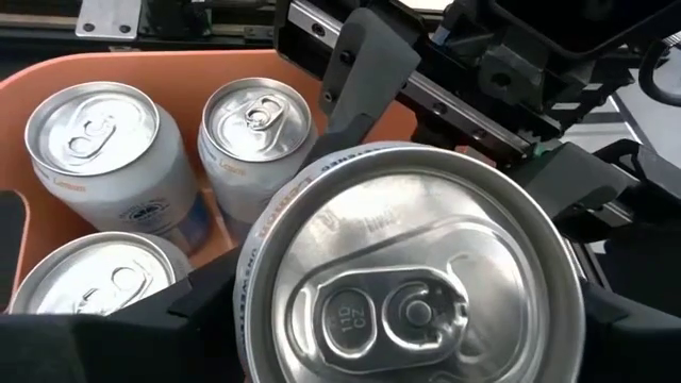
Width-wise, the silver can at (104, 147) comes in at 6.5 cm.
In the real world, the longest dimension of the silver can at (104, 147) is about 12.2 cm.
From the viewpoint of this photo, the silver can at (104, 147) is 15.4 cm away.
